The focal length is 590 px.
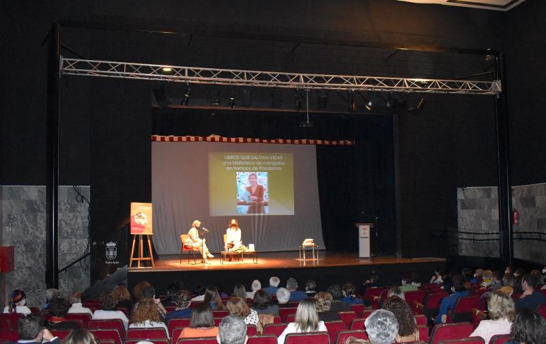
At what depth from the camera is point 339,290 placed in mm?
6703

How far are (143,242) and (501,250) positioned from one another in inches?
303

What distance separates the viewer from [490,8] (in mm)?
14180

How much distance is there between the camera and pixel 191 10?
1228cm

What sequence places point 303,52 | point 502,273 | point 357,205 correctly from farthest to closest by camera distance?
1. point 357,205
2. point 303,52
3. point 502,273

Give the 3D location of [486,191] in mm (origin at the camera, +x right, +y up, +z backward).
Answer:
(5293, -483, -14562)

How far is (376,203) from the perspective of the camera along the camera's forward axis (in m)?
15.6

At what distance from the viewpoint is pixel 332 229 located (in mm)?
16438

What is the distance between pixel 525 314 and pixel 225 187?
12.6 meters

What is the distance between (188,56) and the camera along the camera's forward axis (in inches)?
503

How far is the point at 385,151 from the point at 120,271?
7475 millimetres

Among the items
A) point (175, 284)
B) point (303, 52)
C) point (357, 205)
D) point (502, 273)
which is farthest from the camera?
point (357, 205)

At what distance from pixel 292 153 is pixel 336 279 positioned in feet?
15.5

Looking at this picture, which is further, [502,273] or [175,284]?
[502,273]

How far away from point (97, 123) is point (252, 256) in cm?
505

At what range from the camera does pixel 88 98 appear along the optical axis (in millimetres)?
12336

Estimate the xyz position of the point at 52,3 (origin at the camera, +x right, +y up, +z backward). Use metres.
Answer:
(-4.54, 3.47, -12.07)

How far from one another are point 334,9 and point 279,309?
874 cm

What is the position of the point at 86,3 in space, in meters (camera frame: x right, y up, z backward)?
(-3.81, 3.44, -11.99)

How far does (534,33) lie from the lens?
13234 millimetres

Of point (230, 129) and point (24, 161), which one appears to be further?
point (230, 129)

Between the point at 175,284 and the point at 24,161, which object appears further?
the point at 24,161

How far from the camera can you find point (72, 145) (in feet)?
39.9
